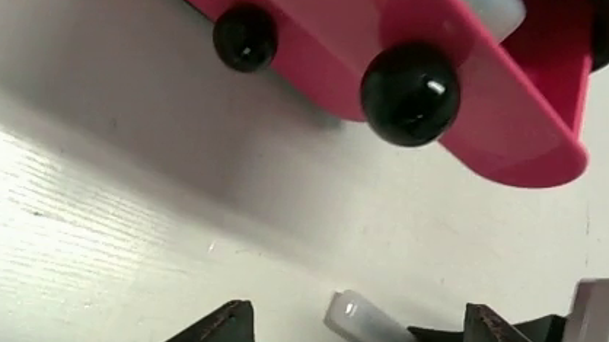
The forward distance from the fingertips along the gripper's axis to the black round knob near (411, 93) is 5.7 cm.
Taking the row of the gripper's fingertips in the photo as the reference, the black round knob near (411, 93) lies above it.
